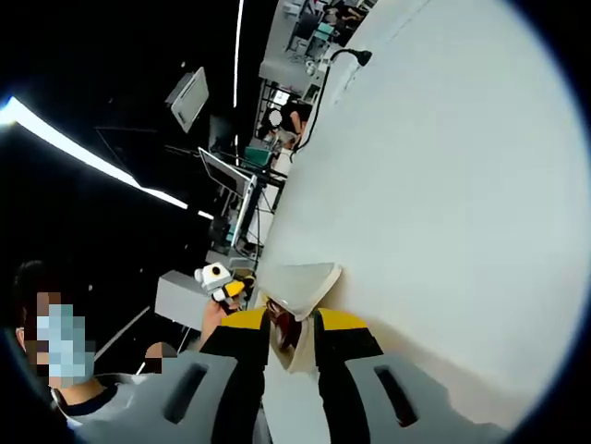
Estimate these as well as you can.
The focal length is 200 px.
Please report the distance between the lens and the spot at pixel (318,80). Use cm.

262.8

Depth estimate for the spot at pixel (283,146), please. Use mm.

2360

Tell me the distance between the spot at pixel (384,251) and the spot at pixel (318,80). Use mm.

3473

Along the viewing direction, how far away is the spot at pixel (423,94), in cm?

10.5

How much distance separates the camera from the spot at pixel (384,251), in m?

0.114

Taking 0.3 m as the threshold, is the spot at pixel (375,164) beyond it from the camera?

nope

